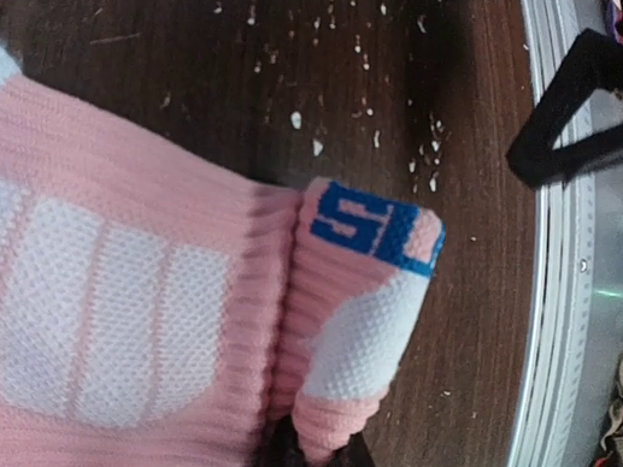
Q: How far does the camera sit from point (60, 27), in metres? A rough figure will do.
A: Point (60, 27) sits about 0.07 metres away.
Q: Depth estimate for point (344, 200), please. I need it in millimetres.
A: 83 millimetres from the camera.
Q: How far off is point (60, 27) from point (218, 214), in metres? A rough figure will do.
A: Somewhere around 0.05 metres.
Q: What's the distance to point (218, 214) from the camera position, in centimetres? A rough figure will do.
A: Its depth is about 8 centimetres.
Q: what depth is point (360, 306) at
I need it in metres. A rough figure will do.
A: About 0.08 metres.
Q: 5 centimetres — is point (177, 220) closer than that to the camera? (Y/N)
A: N
